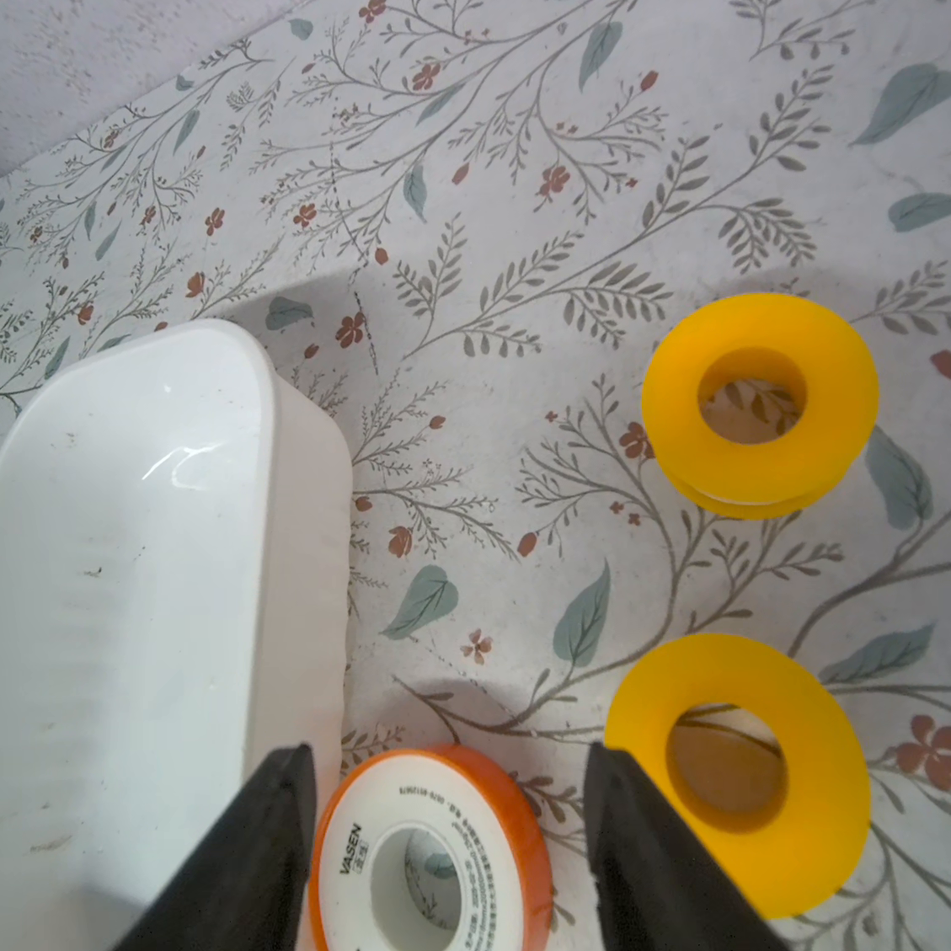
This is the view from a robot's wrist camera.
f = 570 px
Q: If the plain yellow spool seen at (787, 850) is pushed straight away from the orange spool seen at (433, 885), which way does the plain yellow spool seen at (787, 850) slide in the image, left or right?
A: right
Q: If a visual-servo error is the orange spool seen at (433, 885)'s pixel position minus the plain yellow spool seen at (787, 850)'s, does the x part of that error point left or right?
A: left
